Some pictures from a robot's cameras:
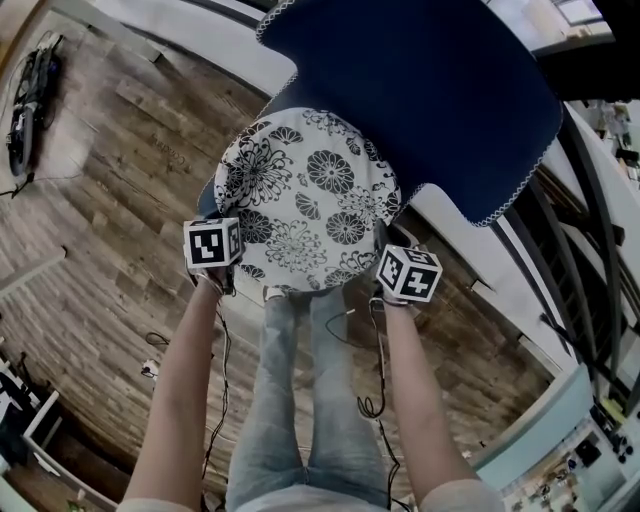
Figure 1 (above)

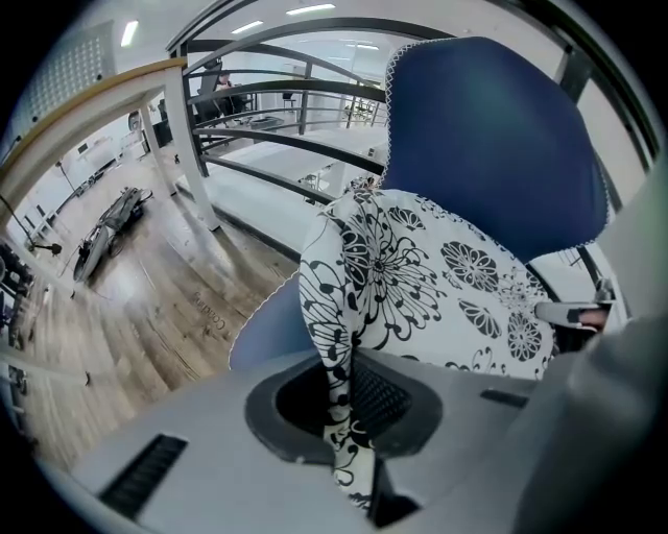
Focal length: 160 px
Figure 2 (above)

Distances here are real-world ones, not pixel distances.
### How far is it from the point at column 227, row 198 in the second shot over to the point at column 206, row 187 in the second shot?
0.256 m

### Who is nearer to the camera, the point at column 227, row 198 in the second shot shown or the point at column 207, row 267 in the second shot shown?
the point at column 207, row 267 in the second shot shown

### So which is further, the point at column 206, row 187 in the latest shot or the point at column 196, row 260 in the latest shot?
the point at column 206, row 187 in the latest shot

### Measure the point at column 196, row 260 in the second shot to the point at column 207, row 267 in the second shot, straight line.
0.084 m

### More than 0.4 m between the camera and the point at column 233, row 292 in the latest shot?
yes

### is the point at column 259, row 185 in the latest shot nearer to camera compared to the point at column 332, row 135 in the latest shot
yes

